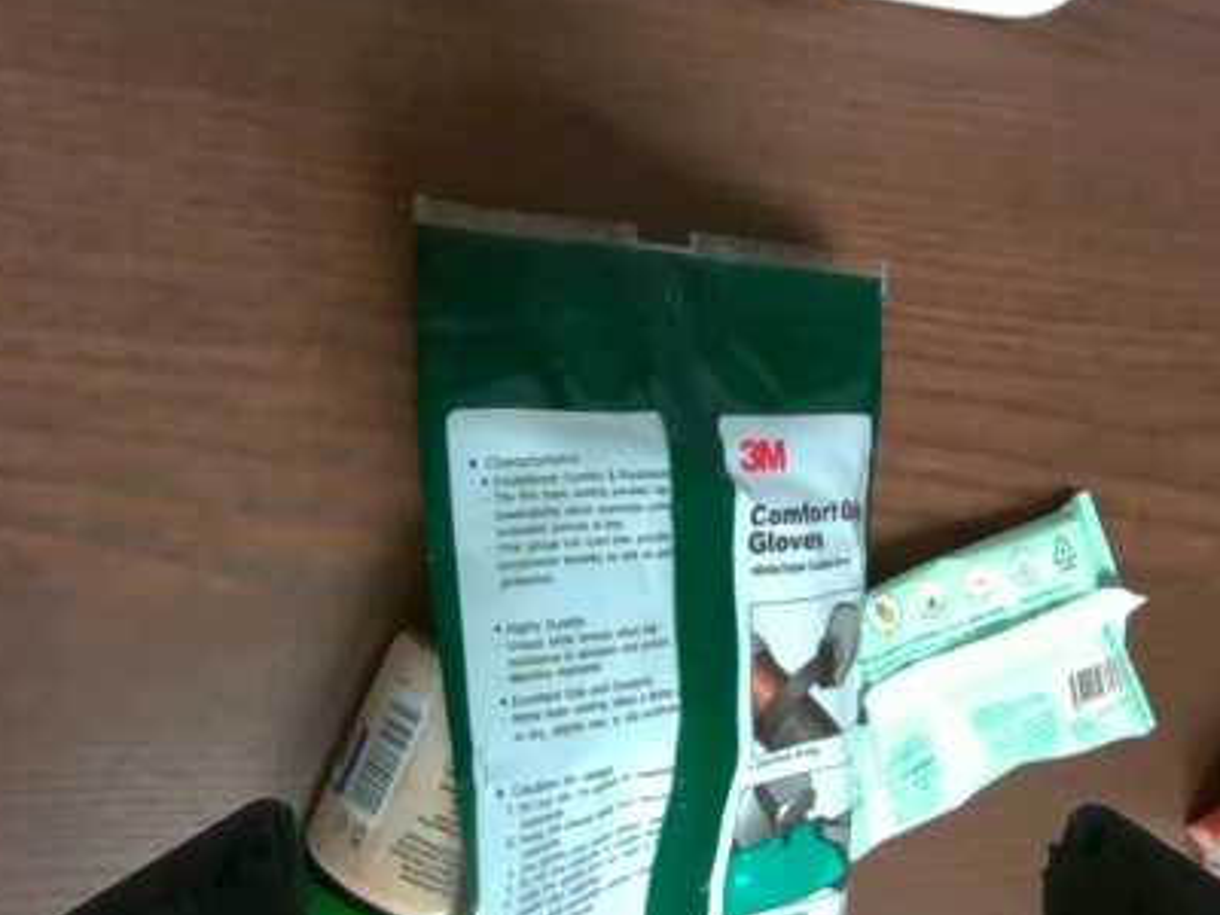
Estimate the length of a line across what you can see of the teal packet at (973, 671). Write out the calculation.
Real size ≈ 7.2 cm
Edges: (928, 566), (1014, 768)
Apparent size = √((1014 - 928)² + (768 - 566)²) = 220 px
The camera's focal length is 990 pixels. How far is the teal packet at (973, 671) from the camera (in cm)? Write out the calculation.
Depth = focal length × real size / apparent size = 990 × 7.2 / 220 = 32.4 cm
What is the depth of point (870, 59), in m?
0.34
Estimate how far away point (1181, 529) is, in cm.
36.3
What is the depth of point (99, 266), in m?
0.27
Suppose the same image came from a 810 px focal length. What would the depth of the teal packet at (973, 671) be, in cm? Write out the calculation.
Depth = focal length × real size / apparent size = 810 × 7.2 / 220 = 26.5 cm
